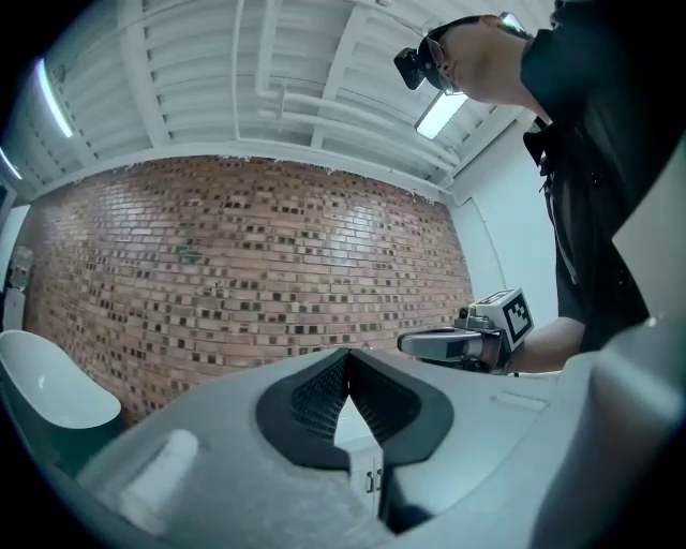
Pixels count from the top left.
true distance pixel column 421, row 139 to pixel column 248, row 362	83 inches
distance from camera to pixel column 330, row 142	57 inches
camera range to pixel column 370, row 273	43 inches
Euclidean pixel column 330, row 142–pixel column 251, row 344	75 inches
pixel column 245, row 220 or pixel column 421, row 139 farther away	Pixel column 421, row 139
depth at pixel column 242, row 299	31 inches
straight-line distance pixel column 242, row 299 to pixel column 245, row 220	20 inches
